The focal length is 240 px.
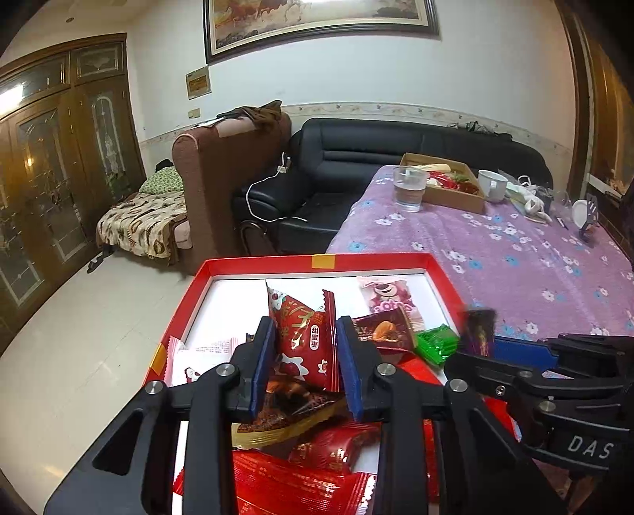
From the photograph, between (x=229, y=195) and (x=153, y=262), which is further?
(x=153, y=262)

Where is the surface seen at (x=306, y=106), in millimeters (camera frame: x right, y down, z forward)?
(12, -1141, 1569)

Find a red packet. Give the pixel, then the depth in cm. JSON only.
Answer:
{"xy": [303, 341], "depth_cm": 10.5}

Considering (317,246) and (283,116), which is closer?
(317,246)

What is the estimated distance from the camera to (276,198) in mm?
1191

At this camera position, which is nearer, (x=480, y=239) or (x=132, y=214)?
(x=480, y=239)

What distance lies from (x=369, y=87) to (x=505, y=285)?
5.441 feet

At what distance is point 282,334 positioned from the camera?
0.110 m

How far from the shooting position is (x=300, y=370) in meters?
0.098

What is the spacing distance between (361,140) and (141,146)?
8.574 feet

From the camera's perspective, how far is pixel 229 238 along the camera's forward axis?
1312mm

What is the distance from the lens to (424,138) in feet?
4.021

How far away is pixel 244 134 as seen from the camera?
1.172m

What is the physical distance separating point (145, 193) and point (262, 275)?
97.14 inches

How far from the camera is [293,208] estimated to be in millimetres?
1254

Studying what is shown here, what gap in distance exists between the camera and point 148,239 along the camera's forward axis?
1390 mm

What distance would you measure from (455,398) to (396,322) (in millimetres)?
126

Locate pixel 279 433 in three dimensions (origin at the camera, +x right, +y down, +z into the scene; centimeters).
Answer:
(-1.2, 8.1, 9.2)
